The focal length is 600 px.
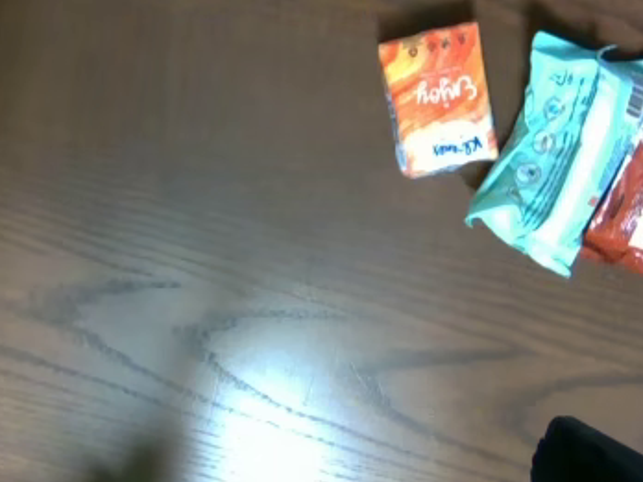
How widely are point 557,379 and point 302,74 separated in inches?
9.70

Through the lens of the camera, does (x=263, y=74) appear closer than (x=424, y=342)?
Yes

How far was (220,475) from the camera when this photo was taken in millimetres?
402

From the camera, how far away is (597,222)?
358mm

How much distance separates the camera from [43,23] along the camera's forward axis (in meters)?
0.342

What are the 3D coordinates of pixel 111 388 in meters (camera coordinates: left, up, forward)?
(0.141, -0.099, 0.388)

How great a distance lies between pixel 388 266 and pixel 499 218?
0.070 m

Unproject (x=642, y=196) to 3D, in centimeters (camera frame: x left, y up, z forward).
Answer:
(-17.1, 2.4, 34.7)

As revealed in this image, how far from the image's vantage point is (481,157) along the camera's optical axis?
1.088 ft

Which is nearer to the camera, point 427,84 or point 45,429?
point 427,84

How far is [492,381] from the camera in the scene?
0.395 m

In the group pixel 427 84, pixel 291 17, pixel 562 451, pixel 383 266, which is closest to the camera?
pixel 562 451

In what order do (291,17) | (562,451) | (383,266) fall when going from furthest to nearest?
(383,266) > (291,17) > (562,451)

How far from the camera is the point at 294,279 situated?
378 mm

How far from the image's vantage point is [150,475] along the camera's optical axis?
40.1 cm

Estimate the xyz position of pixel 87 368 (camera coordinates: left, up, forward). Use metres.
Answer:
(0.156, -0.085, 0.385)

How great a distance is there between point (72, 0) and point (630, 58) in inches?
12.76

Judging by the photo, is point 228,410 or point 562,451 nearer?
point 562,451

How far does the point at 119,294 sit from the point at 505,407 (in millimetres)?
257

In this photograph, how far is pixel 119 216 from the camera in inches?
14.42

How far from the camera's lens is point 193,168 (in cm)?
36.2

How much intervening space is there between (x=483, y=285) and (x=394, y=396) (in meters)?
0.090

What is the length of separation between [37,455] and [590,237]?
0.381m
